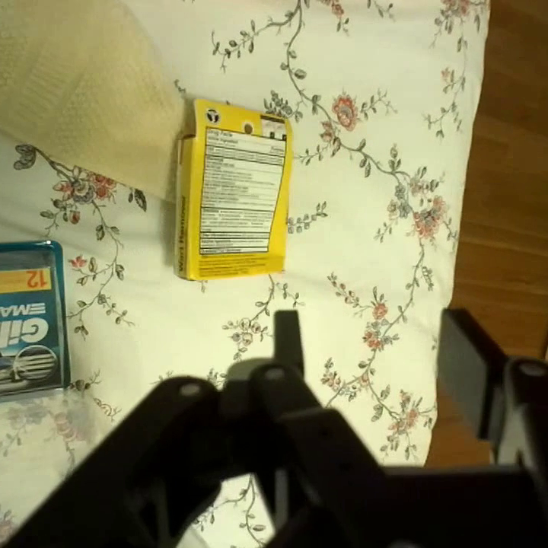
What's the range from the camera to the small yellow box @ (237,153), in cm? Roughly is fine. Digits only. 38
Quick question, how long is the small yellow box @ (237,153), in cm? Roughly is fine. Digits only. 12
